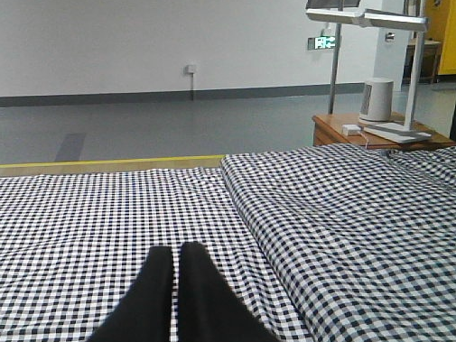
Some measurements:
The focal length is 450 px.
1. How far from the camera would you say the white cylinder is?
6.2 feet.
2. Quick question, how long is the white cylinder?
0.6 feet.
